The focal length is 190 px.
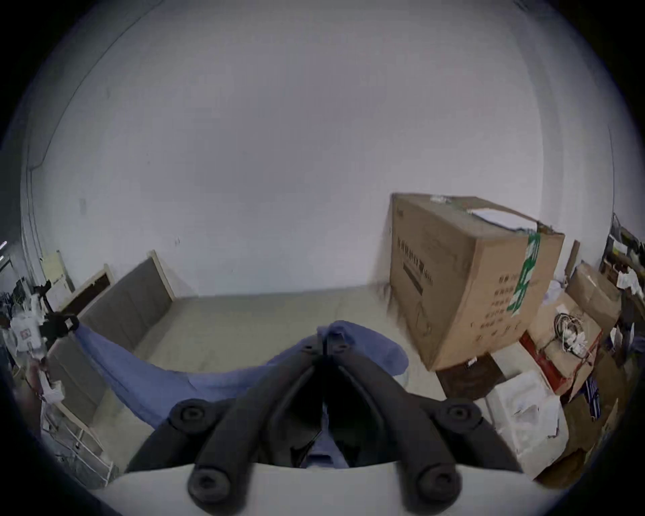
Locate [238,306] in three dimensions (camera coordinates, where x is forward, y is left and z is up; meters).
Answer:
(1.055, 0.506, -0.291)

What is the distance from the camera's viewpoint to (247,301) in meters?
1.10

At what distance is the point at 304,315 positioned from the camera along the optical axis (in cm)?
93.3

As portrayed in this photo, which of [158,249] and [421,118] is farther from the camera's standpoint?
[158,249]

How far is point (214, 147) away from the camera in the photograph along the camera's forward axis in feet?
2.49

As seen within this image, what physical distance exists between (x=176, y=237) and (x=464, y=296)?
140.0cm

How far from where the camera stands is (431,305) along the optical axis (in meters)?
0.57

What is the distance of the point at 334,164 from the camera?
2.674 ft

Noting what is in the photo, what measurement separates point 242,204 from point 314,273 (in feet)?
1.76

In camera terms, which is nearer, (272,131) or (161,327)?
(272,131)

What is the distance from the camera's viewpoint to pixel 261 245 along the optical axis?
3.227 feet

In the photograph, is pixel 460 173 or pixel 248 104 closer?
pixel 248 104

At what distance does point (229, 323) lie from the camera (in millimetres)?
917

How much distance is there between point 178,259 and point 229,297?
431 mm

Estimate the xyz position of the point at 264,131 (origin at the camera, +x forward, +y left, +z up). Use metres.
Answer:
(0.740, 0.269, 0.595)

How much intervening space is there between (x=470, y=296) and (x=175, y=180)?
1.39 meters

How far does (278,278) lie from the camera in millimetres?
1065

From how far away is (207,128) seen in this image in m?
0.71

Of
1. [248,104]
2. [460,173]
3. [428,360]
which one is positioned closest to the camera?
[428,360]

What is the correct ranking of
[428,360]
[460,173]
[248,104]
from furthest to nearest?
[460,173], [248,104], [428,360]

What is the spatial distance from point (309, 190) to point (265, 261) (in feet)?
1.47

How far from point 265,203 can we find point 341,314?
0.66m

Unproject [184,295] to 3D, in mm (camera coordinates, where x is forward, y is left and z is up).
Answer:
(1135, 999, -266)
